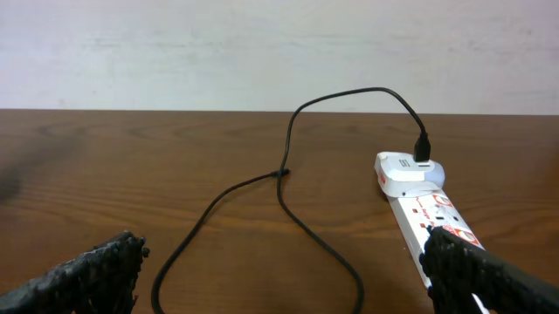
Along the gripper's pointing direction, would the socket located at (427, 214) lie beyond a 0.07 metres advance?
yes
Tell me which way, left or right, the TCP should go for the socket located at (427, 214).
Right, no doubt.
